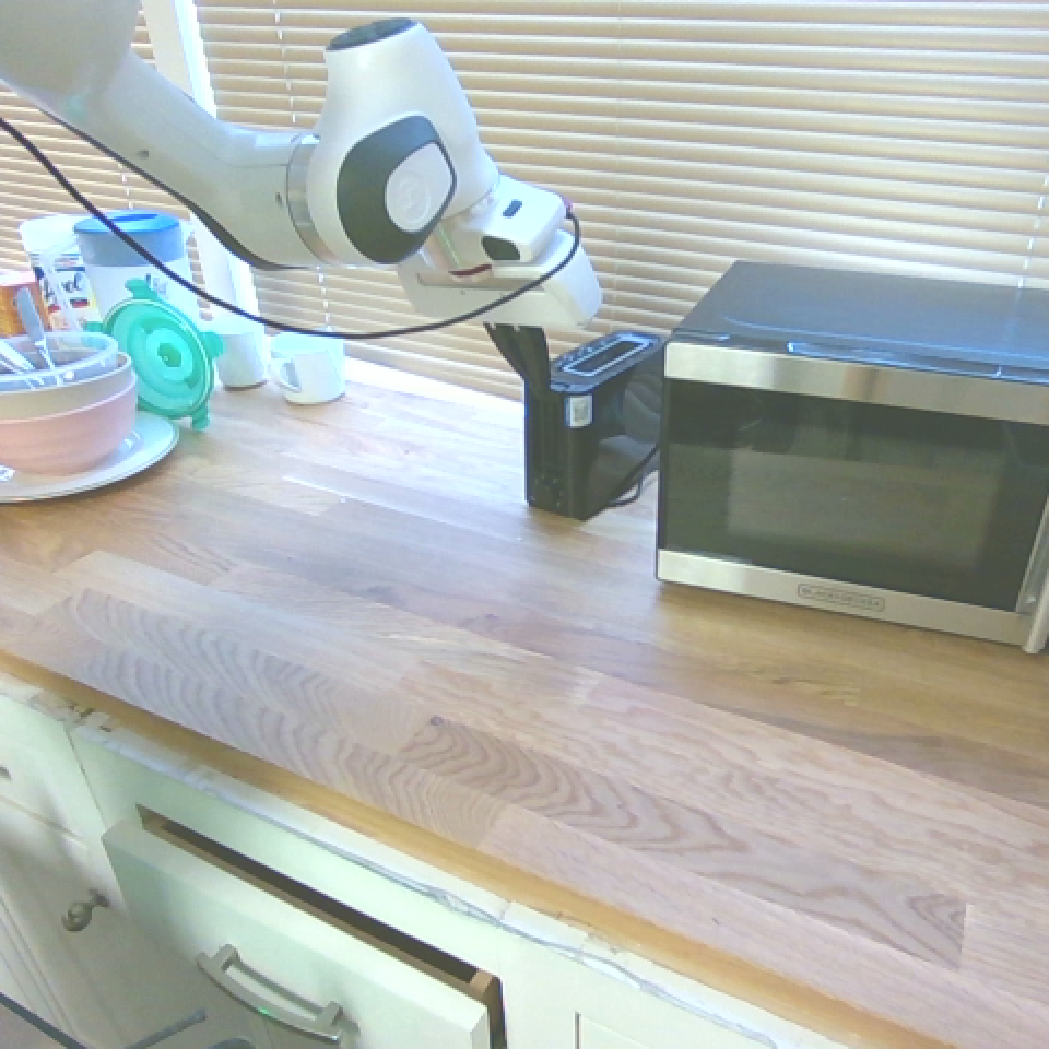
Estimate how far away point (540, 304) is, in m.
0.729
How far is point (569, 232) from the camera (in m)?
0.697
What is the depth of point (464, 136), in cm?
63.5
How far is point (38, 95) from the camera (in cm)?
44.1
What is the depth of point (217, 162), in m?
0.597
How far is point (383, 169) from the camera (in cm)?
56.4
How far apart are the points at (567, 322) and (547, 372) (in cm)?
10.7
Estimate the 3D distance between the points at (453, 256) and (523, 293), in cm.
6.6
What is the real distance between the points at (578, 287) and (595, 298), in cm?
2.5
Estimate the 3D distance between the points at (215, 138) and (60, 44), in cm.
19.6
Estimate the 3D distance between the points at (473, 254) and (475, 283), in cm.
6.5
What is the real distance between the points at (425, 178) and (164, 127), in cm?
16.4
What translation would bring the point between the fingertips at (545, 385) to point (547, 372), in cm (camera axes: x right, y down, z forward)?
0.4, -0.9, -2.2
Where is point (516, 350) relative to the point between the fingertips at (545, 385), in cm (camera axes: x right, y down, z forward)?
-2.3, -2.5, -4.5
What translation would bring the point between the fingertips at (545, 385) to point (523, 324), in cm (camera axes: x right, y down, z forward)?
-1.3, -4.2, -8.2
